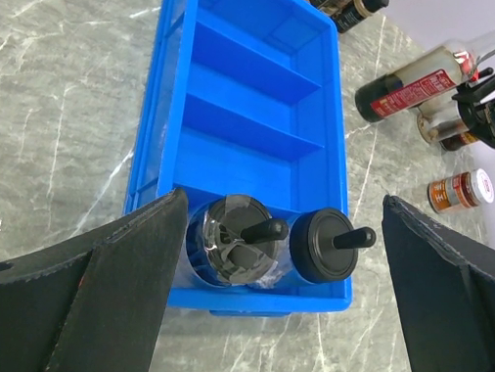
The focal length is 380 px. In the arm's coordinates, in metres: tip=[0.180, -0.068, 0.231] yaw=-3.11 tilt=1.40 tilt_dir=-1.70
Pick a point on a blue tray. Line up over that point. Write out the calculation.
Blue tray: at (243, 116)
Spot straight below the gripper: (92, 268)
Gap right in the picture ≈ 0.084 m
Gap up in the picture ≈ 0.146 m
Picture right, in the arm's axes = (cos(yaw), sin(yaw)) = (cos(-3.11), sin(-3.11)) = (-1.000, -0.032)
Picture up, in the arm's axes = (-sin(yaw), cos(yaw)) = (0.032, -1.000)
Move = gap right · picture right + gap up · picture up = 0.084 · (-1.000, -0.032) + 0.146 · (0.032, -1.000) = (-0.079, -0.149) m
New position = tip + move = (0.180, -0.068) + (-0.079, -0.149) = (0.101, -0.217) m
Distance to move = √((-0.079)² + (-0.149)²) = 0.169 m
Lined up already (within 0.02 m)? 0.169 ≥ 0.02, so no
